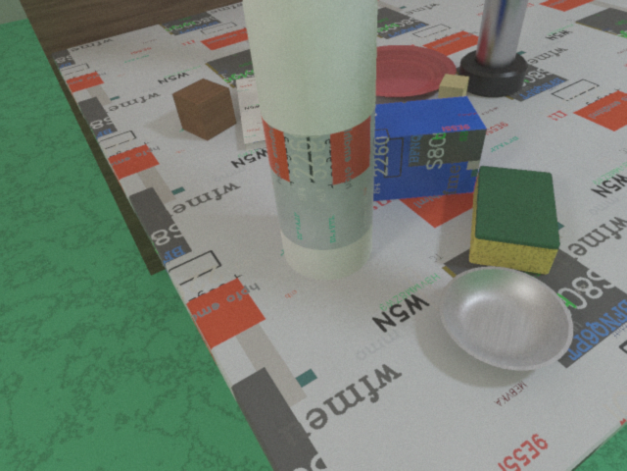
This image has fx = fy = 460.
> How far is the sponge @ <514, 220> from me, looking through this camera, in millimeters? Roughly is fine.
416
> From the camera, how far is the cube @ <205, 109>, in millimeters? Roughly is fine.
596
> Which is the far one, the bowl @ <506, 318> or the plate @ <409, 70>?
plate
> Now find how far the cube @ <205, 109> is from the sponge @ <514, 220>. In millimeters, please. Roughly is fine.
395
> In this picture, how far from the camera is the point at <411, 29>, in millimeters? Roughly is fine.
844
